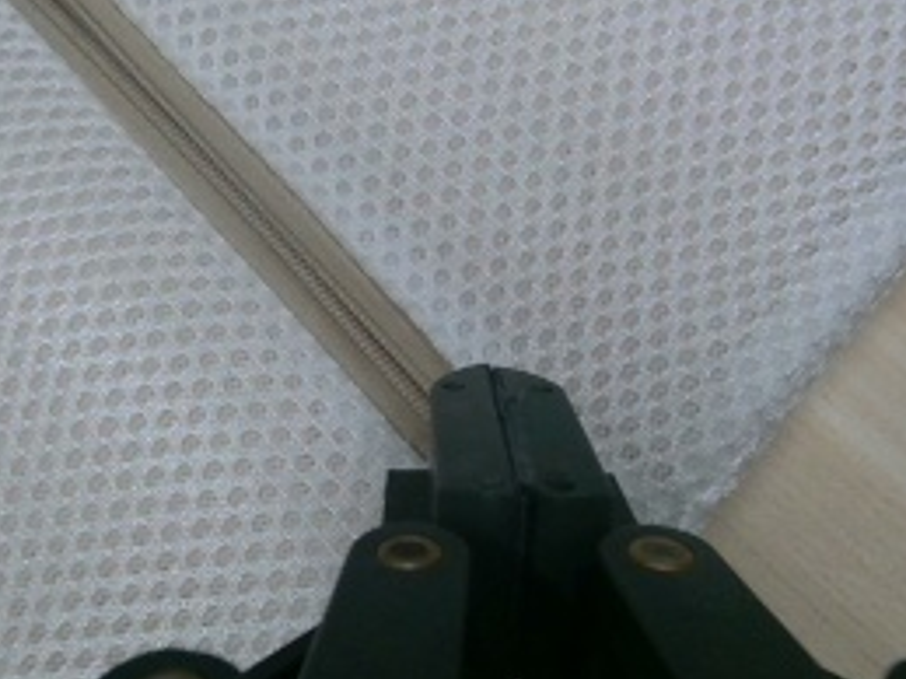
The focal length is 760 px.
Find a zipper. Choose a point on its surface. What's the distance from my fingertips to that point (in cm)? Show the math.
Where the fingertips would meet: at (485, 432), depth ~ 11.2 cm
Zipper: at (211, 162), depth ~ 12.5 cm
Forward = object depth - fingertip depth = 12.5 - 11.2 = 1.3 cm
Right of the fingertips ~ -4.4 cm
Down from the fingertips ~ -4.4 cm
Straight-line distance = sqrt(forward**2 + right**2 + down**2) = sqrt(1.3**2 + (-4.4)**2 + (-4.4)**2) = 6.4 cm
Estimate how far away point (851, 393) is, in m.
0.111
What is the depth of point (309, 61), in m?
0.128
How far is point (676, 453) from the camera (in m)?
0.101
